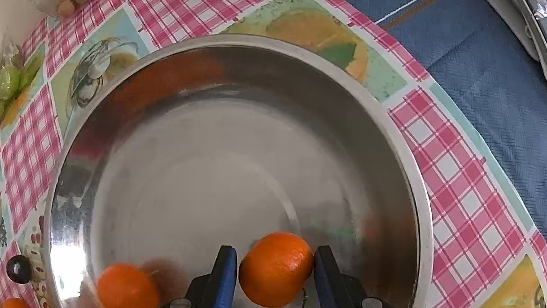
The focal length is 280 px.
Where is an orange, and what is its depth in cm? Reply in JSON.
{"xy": [275, 270], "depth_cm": 11.3}
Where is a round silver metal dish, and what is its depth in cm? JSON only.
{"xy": [225, 139], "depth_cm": 16.0}
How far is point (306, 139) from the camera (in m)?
0.15
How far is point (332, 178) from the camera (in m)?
0.14
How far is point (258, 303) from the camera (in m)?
0.12
